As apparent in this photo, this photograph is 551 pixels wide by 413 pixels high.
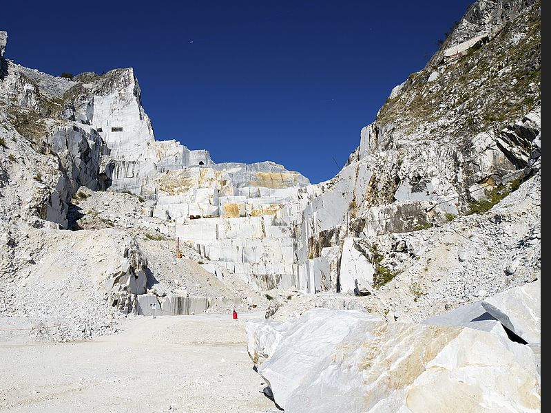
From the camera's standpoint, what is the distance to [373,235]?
25869 millimetres

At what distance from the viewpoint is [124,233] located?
1163 inches

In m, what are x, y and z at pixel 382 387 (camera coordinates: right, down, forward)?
(1.14, 1.93, 4.80)

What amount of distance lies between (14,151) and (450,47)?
3949cm

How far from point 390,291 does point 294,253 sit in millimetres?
28952

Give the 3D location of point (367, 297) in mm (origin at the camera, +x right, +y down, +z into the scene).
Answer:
(3627, 3598, 17769)

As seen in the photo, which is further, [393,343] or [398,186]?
[398,186]

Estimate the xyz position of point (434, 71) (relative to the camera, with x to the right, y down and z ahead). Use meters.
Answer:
(14.03, -11.84, 39.58)

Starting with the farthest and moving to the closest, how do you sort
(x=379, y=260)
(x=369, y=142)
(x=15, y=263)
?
(x=369, y=142)
(x=15, y=263)
(x=379, y=260)

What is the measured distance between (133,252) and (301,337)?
74.5 ft

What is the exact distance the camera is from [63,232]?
28.2m

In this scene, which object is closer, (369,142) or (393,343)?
(393,343)

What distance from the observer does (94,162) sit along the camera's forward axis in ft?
203

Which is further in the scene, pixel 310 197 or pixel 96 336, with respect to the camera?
pixel 310 197

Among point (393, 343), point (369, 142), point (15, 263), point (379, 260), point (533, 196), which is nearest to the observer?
point (393, 343)

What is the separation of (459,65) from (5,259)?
1402 inches

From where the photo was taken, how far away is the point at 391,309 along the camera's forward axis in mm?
16760

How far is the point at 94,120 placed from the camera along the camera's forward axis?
75443mm

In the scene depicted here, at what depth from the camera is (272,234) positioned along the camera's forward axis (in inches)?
1985

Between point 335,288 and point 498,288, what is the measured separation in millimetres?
11976

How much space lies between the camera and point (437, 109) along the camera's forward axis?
112ft

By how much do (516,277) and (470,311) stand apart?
5.25 meters

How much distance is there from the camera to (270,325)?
840 cm
